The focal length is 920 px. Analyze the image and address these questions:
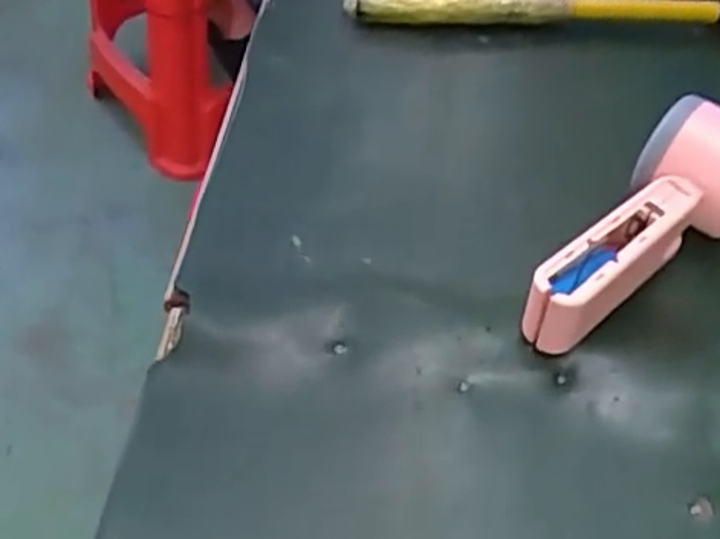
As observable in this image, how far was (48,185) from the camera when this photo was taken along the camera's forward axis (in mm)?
1377

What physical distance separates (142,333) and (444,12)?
2.571 ft

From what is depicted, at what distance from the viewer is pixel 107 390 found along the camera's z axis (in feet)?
3.955

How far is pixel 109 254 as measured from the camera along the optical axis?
4.314ft

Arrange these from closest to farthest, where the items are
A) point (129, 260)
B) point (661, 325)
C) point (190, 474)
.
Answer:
point (190, 474), point (661, 325), point (129, 260)

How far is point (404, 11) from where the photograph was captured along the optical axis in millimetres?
570

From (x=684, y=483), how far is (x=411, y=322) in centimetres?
13.8

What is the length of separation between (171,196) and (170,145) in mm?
107

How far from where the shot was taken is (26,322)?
1.272 m

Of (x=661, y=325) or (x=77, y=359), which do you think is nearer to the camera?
(x=661, y=325)

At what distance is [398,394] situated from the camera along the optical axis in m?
0.407

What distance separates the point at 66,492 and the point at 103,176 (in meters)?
0.493

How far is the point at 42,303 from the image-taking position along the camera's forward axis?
4.226 feet

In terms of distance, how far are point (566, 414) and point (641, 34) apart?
0.932 feet

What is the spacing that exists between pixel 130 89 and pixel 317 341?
42.91 inches

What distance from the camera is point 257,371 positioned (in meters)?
0.410

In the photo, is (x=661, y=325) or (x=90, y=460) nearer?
(x=661, y=325)

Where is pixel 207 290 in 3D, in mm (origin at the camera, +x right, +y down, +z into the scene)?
(-73, 10, 435)

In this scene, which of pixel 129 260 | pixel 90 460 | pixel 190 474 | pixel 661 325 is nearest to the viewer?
pixel 190 474

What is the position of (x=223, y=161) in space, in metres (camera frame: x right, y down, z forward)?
(-0.072, -0.058, 0.487)

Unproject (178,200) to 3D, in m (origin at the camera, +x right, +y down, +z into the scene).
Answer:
(-0.270, -0.102, 1.361)

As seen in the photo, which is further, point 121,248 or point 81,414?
point 121,248

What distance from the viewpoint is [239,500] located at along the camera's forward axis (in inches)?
14.79
